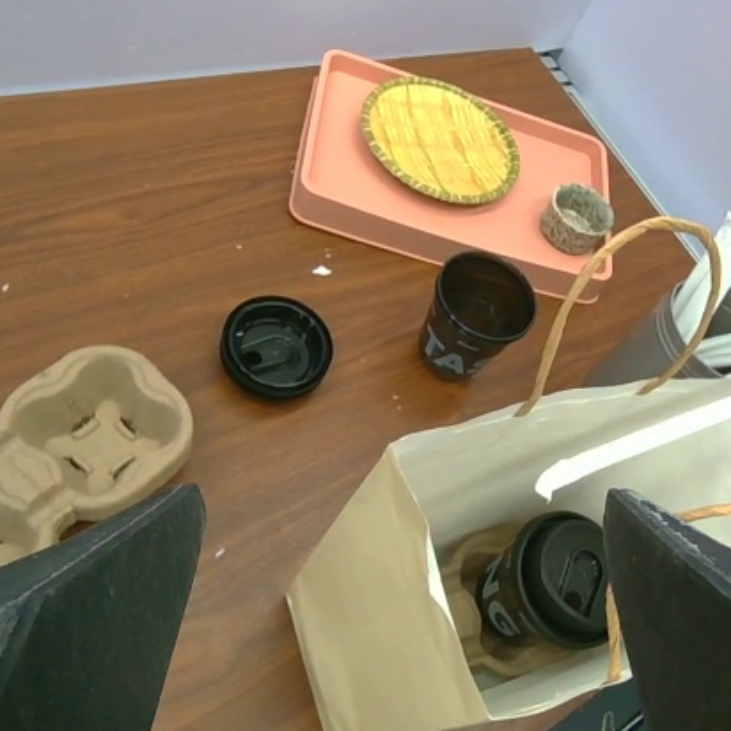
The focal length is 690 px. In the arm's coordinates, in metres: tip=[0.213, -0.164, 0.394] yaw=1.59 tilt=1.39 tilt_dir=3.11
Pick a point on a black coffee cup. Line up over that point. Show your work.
Black coffee cup: at (540, 595)
Going straight down, the gripper lands at: (246, 706)
Offset right in the image ≈ 0.160 m
Offset up in the image ≈ 0.056 m
Image right, in the arm's axes = (cos(yaw), sin(yaw)) = (cos(1.59), sin(1.59)) = (-0.019, 1.000)
Image up, in the arm's axes = (-sin(yaw), cos(yaw)) = (-1.000, -0.019)
Move = offset right × image right + offset up × image up = 0.160 × (-0.019, 1.000) + 0.056 × (-1.000, -0.019) = (-0.059, 0.159) m
Target = tip + move = (0.213, -0.164) + (-0.059, 0.159) = (0.154, -0.005) m
Distance to move = √((-0.059)² + 0.159²) = 0.170 m
Already lined up (within 0.02 m)? 0.170 ≥ 0.02, so no
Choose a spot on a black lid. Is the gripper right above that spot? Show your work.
Black lid: at (275, 348)
Going straight down, the gripper lands at: (246, 706)
Offset right in the image ≈ -0.015 m, ignoring height (the point only appears right of the landing spot because of the viewpoint)
Offset up in the image ≈ 0.269 m
Image right, in the arm's axes = (cos(yaw), sin(yaw)) = (cos(1.59), sin(1.59)) = (-0.019, 1.000)
Image up, in the arm's axes = (-sin(yaw), cos(yaw)) = (-1.000, -0.019)
Move = offset right × image right + offset up × image up = -0.015 × (-0.019, 1.000) + 0.269 × (-1.000, -0.019) = (-0.269, -0.020) m
Target = tip + move = (0.213, -0.164) + (-0.269, -0.020) = (-0.056, -0.184) m
Distance to move = √((-0.269)² + (-0.020)²) = 0.270 m
Lined up (within 0.02 m)? 0.270 ≥ 0.02, so no
